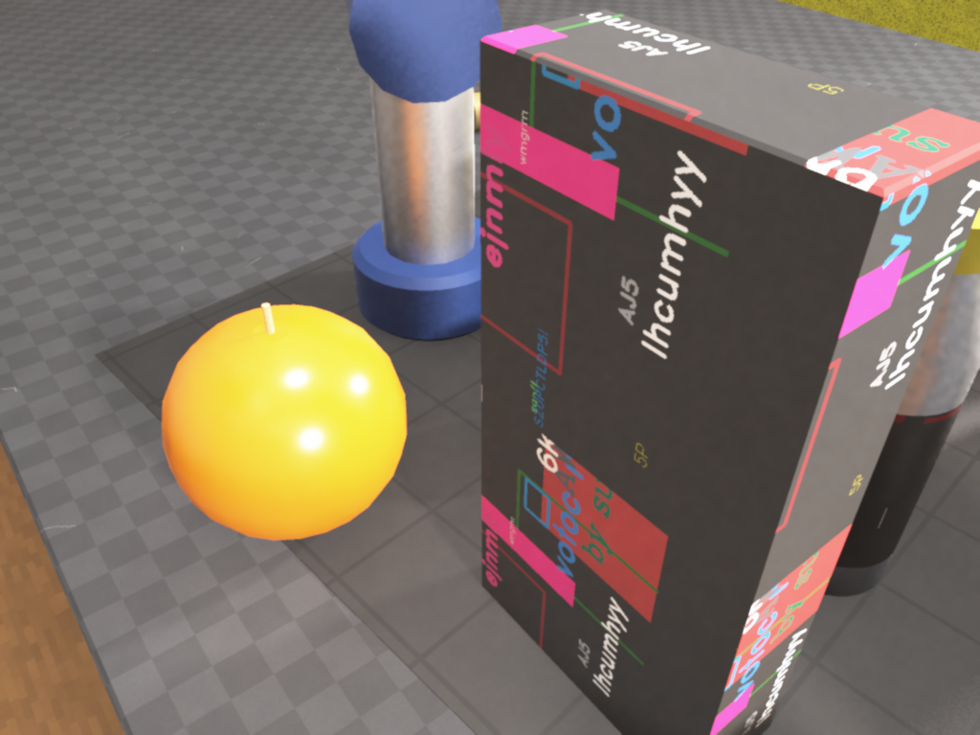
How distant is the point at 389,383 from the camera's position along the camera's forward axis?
277 mm

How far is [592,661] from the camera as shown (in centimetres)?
23.5

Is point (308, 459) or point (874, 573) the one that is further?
point (874, 573)

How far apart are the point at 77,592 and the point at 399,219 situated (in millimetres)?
196

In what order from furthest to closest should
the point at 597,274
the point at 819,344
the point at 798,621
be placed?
the point at 798,621, the point at 597,274, the point at 819,344

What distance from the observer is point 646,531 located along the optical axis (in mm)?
189

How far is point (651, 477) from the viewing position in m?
0.180

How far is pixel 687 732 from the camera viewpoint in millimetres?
208

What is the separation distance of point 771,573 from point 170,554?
21.2cm

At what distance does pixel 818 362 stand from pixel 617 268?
0.147 ft

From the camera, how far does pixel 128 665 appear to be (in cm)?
25.6

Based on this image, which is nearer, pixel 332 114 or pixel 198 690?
pixel 198 690

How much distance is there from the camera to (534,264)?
0.184m

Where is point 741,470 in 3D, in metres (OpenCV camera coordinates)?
(0.048, 0.020, 0.156)

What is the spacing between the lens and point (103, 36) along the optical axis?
779 mm

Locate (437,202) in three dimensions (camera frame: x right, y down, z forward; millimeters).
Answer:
(-23, -73, 362)

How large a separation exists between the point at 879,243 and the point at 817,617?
0.188m

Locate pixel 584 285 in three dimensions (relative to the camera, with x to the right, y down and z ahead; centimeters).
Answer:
(2.0, -1.7, 17.3)

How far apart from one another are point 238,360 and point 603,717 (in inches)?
6.08

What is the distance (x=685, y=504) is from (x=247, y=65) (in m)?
0.663

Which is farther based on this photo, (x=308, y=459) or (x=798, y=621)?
(x=308, y=459)

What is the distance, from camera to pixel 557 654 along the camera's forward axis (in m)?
0.252

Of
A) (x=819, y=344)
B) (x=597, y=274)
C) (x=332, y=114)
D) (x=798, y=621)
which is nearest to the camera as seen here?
(x=819, y=344)
